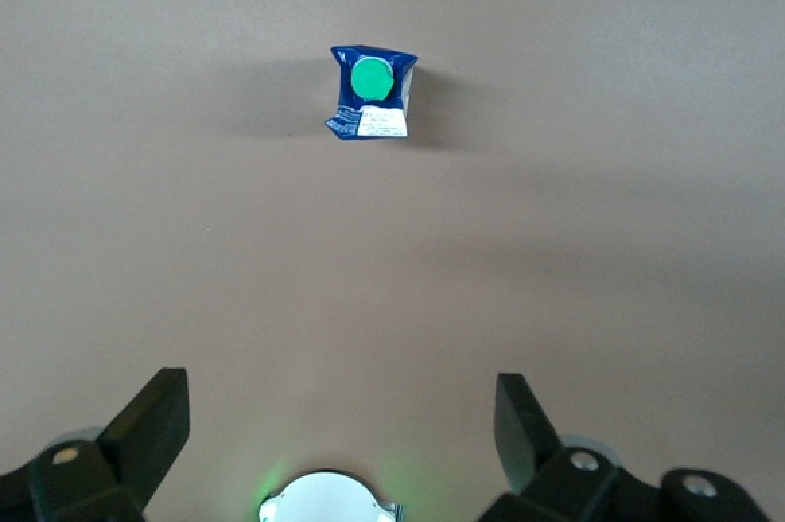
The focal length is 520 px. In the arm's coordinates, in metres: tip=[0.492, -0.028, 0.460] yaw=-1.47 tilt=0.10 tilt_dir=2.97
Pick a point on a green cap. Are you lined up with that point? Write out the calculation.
Green cap: at (373, 71)
Spot straight below the gripper: (378, 184)
Gap right in the picture ≈ 0.004 m
Gap up in the picture ≈ 0.116 m
Picture right, in the arm's axes = (cos(yaw), sin(yaw)) = (cos(-1.47), sin(-1.47)) = (0.101, -0.995)
Picture up, in the arm's axes = (-sin(yaw), cos(yaw)) = (0.995, 0.101)
Move = gap right × picture right + gap up × picture up = 0.004 × (0.101, -0.995) + 0.116 × (0.995, 0.101) = (0.116, 0.008) m
New position = tip + move = (0.492, -0.028) + (0.116, 0.008) = (0.608, -0.020) m
Distance to move = √(0.116² + 0.008²) = 0.116 m
Lined up (within 0.02 m)? 0.116 ≥ 0.02, so no
